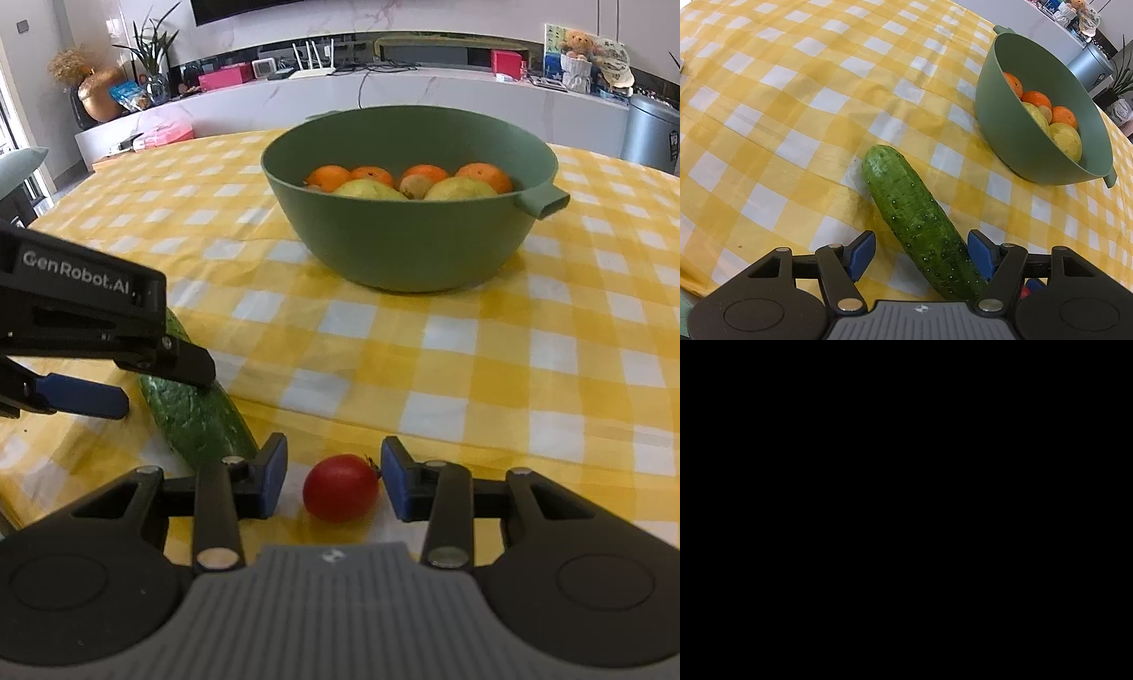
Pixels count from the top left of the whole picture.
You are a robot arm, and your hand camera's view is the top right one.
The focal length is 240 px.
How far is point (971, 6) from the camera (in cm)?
125.4
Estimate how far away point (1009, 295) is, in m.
0.062
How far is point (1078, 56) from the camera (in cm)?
120.4
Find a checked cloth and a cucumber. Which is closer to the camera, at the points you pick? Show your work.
Checked cloth: pixel (792, 92), depth ≈ 18.8 cm
Cucumber: pixel (917, 220), depth ≈ 14.7 cm
Compare the depths: 14.7 < 18.8
Closer: cucumber
